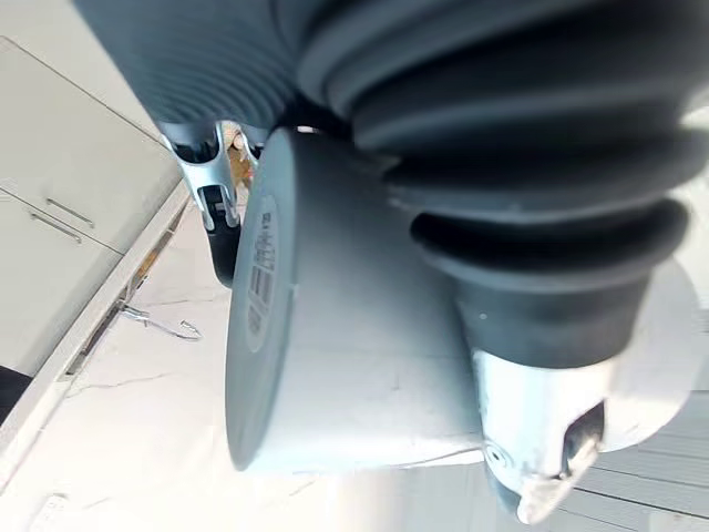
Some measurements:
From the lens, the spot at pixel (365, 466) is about 84 millimetres away.
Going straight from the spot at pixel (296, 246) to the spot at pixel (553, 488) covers 80 millimetres.
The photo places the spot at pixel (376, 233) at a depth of 77 millimetres.
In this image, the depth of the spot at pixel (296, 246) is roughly 71 millimetres.
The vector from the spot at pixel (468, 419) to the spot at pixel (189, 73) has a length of 104 millimetres.
